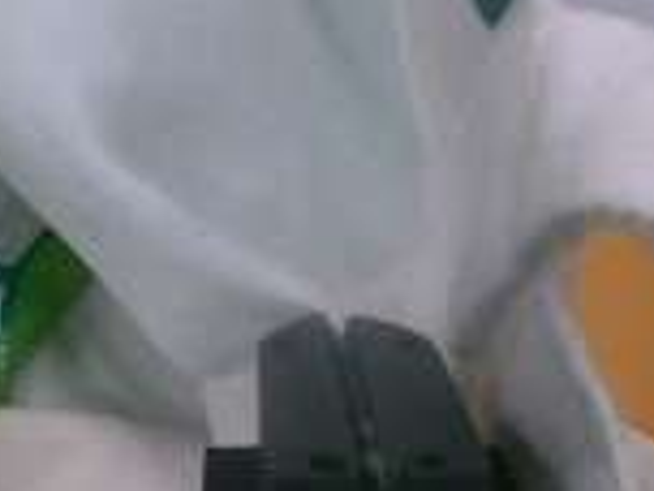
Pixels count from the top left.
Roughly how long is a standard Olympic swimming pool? An Olympic swimming pool is 50 metres long.
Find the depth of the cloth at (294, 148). ~0.141 metres
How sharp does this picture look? It is rather soft and blurry, with little fine detail.
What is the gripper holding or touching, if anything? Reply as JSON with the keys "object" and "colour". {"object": "fabric", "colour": "white"}
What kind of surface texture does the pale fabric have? It has a fine woven or knitted texture with small visible ridges.
